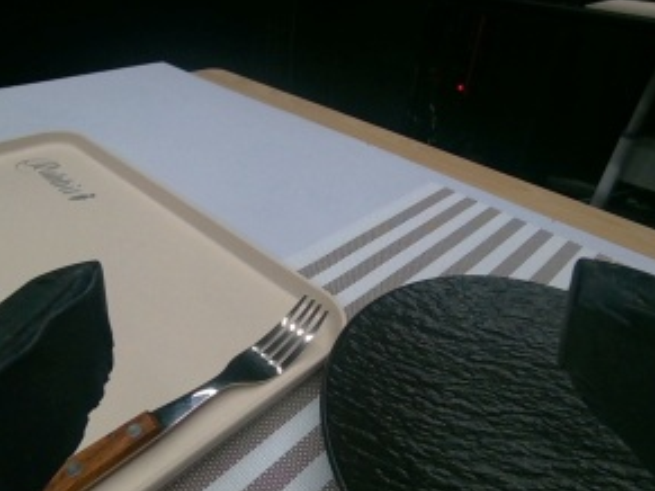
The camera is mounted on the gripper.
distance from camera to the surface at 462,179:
50.1 cm.
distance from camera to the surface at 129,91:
61.0 cm.
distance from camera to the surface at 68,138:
45.7 cm.
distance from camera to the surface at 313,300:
29.6 cm.
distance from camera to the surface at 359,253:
35.8 cm.
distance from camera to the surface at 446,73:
176.1 cm.
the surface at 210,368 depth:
25.1 cm.
